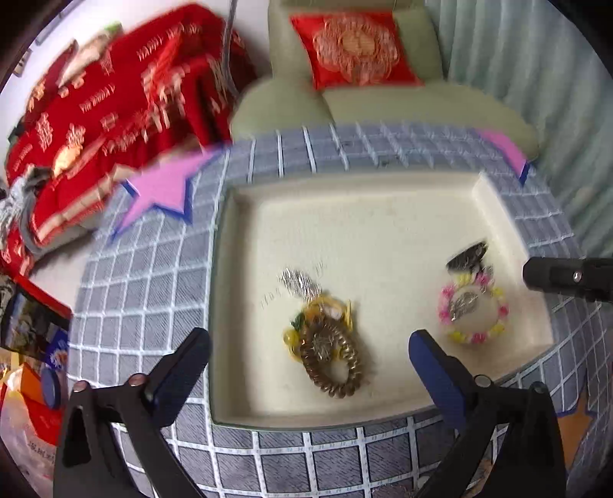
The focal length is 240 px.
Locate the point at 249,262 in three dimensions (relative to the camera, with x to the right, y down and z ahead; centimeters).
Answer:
(-5.3, 0.0, 20.9)

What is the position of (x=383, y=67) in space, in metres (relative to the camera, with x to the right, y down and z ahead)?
(0.257, -0.677, 0.583)

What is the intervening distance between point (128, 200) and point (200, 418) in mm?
331

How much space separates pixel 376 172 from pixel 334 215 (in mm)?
61

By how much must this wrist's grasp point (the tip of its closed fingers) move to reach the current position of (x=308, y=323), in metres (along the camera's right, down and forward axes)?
(0.000, 0.007, 0.030)

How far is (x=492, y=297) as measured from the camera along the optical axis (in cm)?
17.1

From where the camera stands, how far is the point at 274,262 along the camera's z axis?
20.7 centimetres

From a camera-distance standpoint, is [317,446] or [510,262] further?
[510,262]

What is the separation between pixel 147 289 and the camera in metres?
0.21

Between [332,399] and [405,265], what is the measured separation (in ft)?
0.41

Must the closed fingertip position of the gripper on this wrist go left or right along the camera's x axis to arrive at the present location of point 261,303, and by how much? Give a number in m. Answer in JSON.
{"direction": "left", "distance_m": 0.039}

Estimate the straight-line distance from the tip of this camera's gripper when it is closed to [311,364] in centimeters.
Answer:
4.2

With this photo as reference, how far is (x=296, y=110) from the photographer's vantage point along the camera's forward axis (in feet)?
1.58

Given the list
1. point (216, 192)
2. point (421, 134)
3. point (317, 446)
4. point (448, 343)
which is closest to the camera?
point (317, 446)

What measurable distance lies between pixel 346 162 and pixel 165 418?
0.953 feet

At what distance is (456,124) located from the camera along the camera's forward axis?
0.48m

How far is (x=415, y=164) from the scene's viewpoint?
0.26 metres

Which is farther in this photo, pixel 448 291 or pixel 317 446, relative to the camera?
pixel 448 291

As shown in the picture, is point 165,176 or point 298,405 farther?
point 165,176

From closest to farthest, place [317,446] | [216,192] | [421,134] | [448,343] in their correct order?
[317,446]
[448,343]
[216,192]
[421,134]

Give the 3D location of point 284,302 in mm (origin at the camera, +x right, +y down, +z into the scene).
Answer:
(-20, 32, 188)

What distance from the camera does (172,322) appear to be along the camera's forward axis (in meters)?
0.19

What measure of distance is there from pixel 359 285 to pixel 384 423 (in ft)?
0.37

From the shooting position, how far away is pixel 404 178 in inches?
8.73

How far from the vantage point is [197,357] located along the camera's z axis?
8.9 cm

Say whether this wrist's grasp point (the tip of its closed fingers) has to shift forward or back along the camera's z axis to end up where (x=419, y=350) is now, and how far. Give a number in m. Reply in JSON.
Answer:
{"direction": "back", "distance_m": 0.036}

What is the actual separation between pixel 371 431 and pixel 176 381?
14.0 cm
